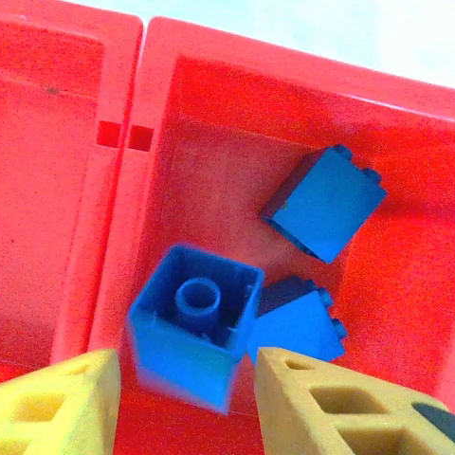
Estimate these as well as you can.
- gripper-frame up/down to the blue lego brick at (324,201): up 1.5 centimeters
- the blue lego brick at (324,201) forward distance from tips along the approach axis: 7.4 centimeters
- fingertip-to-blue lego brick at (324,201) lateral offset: right 5.7 centimeters
